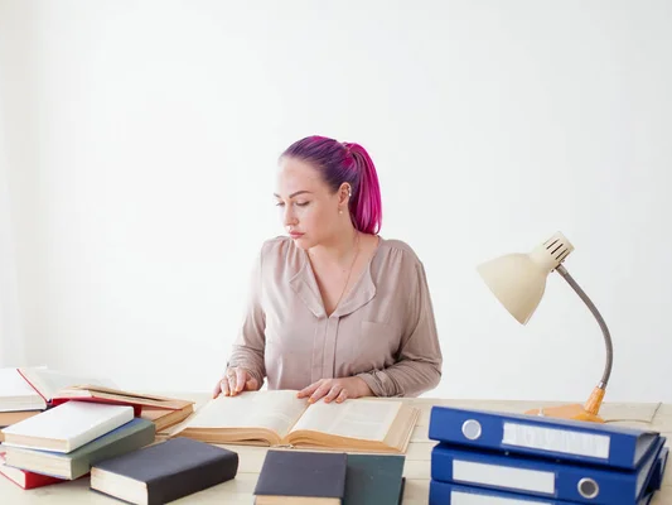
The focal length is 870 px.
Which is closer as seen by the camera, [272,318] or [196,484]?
[196,484]

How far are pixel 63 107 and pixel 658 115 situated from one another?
284 centimetres

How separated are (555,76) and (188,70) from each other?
5.74 feet

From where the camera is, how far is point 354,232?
8.35 ft

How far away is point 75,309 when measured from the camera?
4.35m

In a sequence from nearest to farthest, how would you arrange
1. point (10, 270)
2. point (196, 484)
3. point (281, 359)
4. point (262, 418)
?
point (196, 484) < point (262, 418) < point (281, 359) < point (10, 270)

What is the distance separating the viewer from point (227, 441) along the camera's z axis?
5.86 feet

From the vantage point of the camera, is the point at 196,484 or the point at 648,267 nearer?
the point at 196,484

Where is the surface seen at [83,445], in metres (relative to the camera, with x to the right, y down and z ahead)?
(-0.45, 0.35, 1.56)

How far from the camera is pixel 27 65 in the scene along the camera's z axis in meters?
4.25

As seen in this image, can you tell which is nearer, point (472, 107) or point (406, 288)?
point (406, 288)

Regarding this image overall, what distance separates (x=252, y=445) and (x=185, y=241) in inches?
103

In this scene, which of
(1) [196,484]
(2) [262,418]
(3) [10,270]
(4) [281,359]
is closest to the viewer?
(1) [196,484]

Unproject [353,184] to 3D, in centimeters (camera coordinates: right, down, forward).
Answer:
(5, -19, 249)

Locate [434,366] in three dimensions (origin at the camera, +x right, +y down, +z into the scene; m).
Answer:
(0.28, 0.32, 2.46)

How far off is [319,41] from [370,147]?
0.56 metres

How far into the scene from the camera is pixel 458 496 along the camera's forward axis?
1.37m

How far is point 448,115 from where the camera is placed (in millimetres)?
4094

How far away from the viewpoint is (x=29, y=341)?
4.37m

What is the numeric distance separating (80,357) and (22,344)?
315 millimetres

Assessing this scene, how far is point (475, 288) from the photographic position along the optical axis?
4143 millimetres

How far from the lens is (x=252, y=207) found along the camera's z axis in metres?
4.24

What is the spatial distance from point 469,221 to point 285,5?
4.44ft
